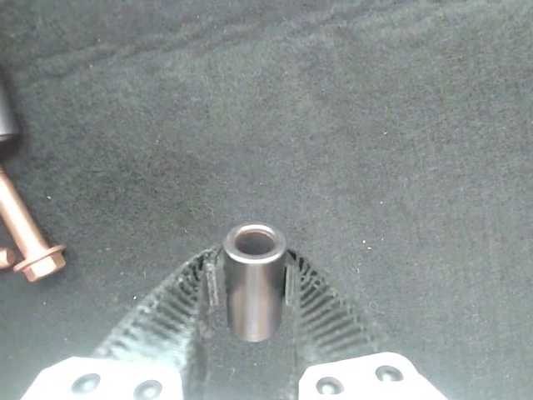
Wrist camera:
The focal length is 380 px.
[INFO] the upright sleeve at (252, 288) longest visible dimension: 4 centimeters
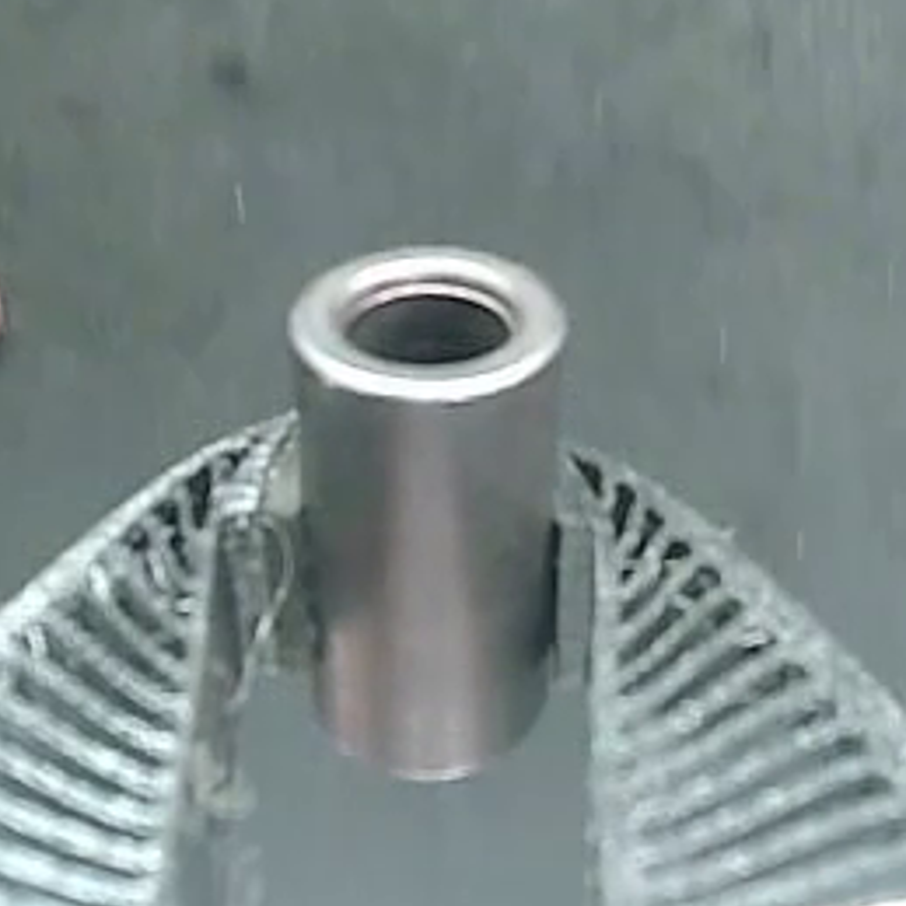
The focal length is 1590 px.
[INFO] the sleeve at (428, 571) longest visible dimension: 4 centimeters
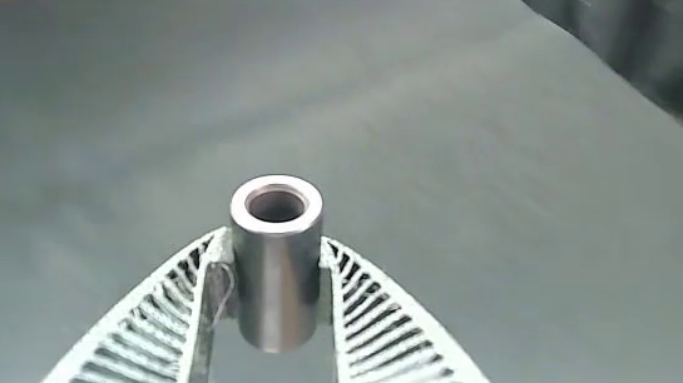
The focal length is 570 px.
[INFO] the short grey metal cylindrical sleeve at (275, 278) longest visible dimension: 4 centimeters
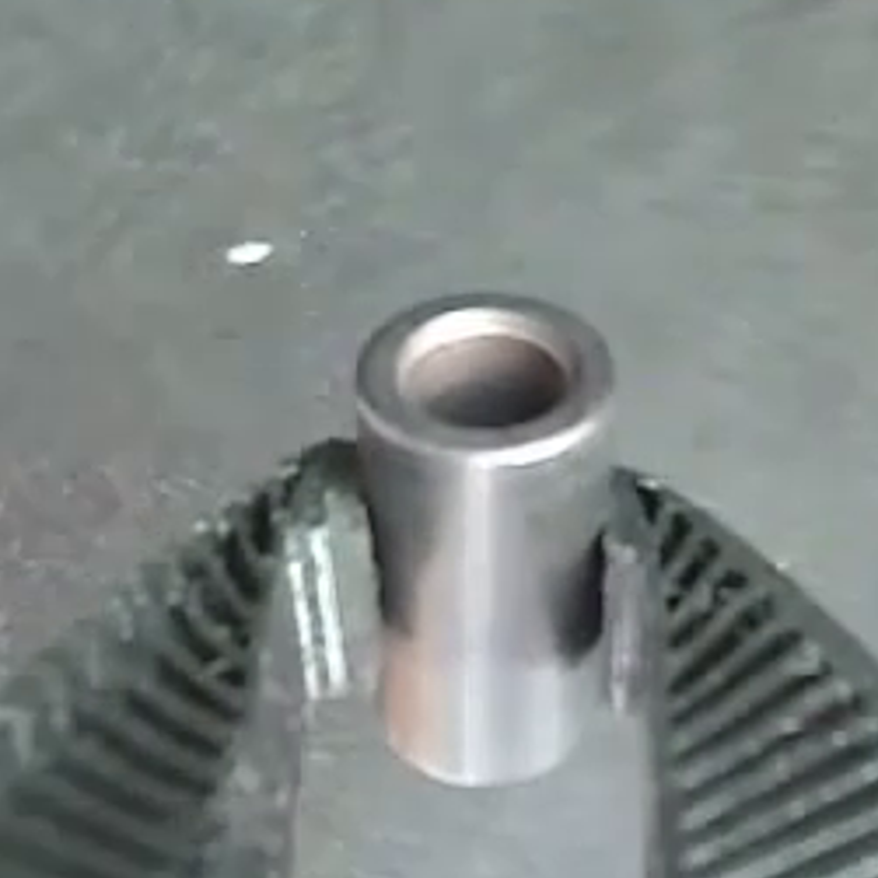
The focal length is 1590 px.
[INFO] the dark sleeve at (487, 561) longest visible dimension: 4 centimeters
